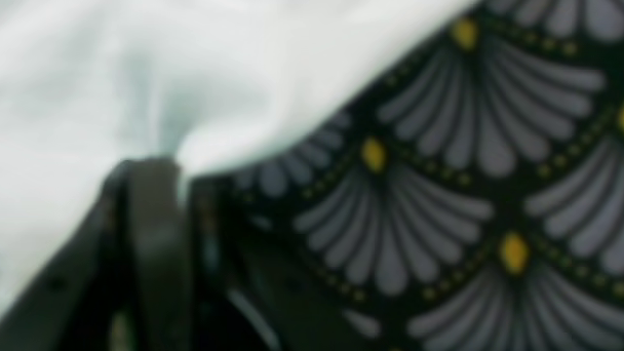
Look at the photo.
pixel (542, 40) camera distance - 111 millimeters.
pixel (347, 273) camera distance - 111 millimeters.
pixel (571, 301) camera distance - 104 millimeters.
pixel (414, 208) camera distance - 111 millimeters.
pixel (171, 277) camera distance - 91 millimeters.
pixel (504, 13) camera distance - 113 millimeters.
